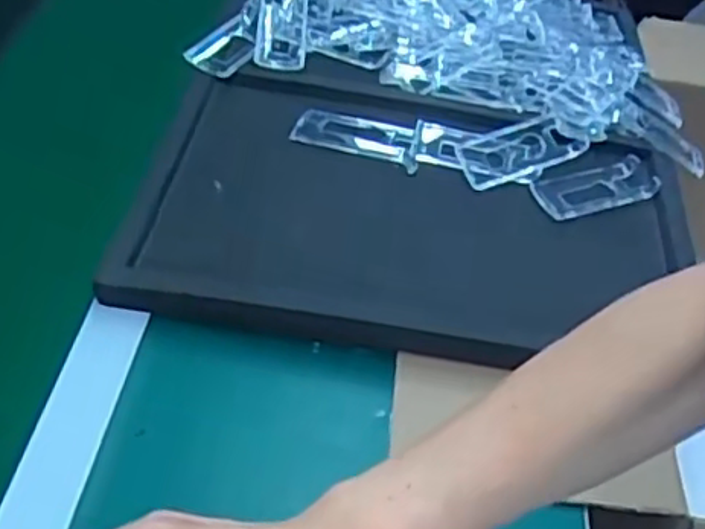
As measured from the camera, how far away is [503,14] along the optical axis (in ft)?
2.828

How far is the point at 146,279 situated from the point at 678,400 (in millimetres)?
371

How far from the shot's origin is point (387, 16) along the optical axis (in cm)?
87.0

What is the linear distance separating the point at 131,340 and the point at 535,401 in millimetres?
349

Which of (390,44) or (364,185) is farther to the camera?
(390,44)

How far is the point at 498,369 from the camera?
0.587 meters

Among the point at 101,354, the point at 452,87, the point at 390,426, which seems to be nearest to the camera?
the point at 390,426

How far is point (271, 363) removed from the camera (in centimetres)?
59.4

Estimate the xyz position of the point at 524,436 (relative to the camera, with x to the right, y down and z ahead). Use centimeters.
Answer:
(6.7, 6.6, 32.8)

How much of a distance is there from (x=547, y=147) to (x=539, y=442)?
1.460ft

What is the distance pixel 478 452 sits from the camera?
1.076 feet

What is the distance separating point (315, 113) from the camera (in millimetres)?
764

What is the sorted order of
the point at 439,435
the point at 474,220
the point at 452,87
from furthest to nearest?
1. the point at 452,87
2. the point at 474,220
3. the point at 439,435

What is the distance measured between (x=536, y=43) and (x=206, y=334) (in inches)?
17.88

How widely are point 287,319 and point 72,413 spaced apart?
0.168 meters

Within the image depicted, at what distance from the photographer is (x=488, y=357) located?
581mm

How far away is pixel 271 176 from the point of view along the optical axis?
27.72 inches

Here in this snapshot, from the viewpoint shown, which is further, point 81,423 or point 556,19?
point 556,19

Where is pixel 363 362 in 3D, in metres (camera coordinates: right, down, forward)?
(0.009, 0.066, 0.588)

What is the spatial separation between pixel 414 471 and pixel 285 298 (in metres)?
0.268

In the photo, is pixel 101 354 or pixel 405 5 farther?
pixel 405 5

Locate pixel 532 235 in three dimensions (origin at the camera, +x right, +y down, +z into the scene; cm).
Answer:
(14.3, -2.3, 67.0)

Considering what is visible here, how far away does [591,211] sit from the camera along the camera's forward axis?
702 mm
